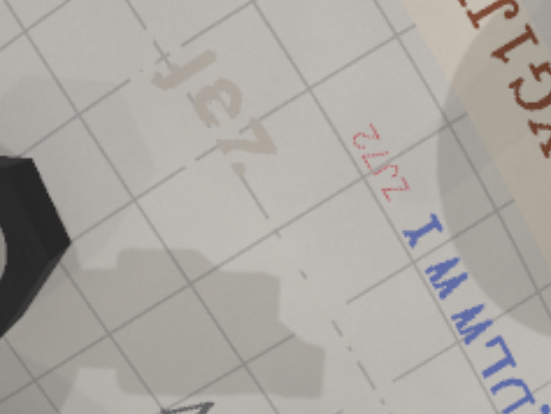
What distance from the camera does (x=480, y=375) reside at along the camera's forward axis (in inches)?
5.95

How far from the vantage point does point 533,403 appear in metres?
0.153

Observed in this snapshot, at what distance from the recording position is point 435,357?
0.150 m

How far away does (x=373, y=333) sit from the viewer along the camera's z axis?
0.489ft

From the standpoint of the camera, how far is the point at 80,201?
0.143m

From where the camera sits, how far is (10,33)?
0.452ft

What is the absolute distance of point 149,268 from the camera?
0.146 metres
